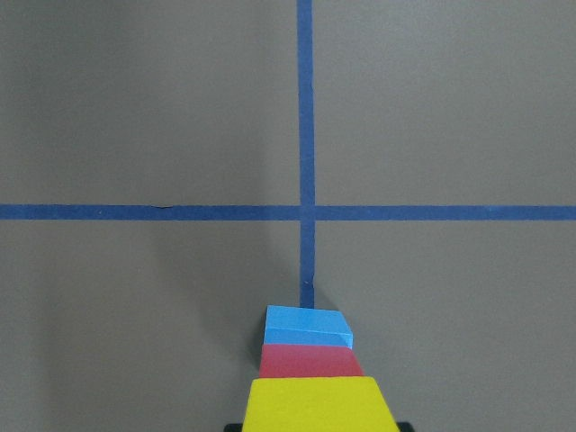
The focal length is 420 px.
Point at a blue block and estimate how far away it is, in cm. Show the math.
Location: (292, 326)
Opposite edges: (265, 324), (349, 328)
Span in the image = sqrt((349 - 265)^2 + (328 - 324)^2) = 84 px
Physical span ≈ 4.9 cm
Distance = focal length * physical span / span in the image = 420 * 4.9 / 84 = 24.5 cm
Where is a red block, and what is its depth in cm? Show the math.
Location: (283, 360)
Opposite edges: (261, 360), (356, 360)
Span in the image = 356 - 261 = 95 px
Physical span ≈ 4.9 cm
Distance = focal length * physical span / span in the image = 420 * 4.9 / 95 = 21.7 cm
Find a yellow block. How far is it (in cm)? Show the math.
Location: (340, 404)
Opposite edges: (247, 404), (385, 404)
Span in the image = 385 - 247 = 138 px
Physical span ≈ 4.9 cm
Distance = focal length * physical span / span in the image = 420 * 4.9 / 138 = 14.9 cm
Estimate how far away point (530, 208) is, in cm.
28.6
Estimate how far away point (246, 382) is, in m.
0.288
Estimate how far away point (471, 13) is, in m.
0.278
